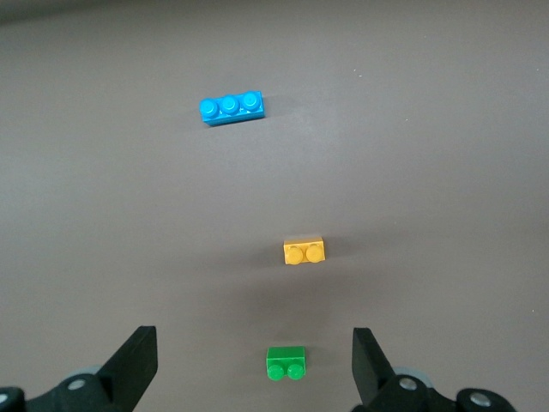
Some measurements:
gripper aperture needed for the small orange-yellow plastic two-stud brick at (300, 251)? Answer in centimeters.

3.5 centimeters

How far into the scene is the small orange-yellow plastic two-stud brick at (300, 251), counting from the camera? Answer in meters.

0.506 meters

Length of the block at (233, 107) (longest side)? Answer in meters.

0.093 meters

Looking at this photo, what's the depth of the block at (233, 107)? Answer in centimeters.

49.4 centimeters

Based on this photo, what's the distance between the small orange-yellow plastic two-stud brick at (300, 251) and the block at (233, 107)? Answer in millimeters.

237 millimeters

